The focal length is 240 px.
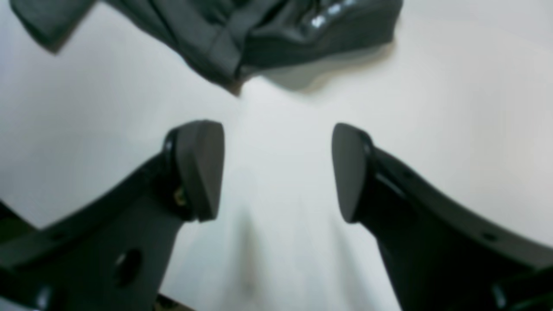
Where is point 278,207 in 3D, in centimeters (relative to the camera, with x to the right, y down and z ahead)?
(0.1, 3.9, 17.9)

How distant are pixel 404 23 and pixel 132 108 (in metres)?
0.217

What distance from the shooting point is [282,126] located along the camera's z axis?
0.585ft

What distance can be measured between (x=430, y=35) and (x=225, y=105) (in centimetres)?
16.9

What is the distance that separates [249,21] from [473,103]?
0.183m

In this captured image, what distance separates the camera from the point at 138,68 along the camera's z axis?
0.173m

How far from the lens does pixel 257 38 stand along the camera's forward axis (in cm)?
15.7

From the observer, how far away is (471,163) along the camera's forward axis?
0.185 meters

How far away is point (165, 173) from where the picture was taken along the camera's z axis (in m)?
0.079

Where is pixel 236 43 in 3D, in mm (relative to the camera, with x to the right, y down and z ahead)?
(-29, -80, 168)

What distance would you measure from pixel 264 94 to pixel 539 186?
233mm

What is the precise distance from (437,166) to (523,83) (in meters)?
0.098

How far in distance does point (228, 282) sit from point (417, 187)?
0.526 ft

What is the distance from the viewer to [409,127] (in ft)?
0.601

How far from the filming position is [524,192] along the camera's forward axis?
18.7 cm

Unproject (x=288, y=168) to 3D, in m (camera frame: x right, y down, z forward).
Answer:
(0.008, 0.009, 0.179)

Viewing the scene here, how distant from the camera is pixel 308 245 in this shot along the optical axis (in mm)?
181

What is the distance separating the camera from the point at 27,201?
0.554 ft
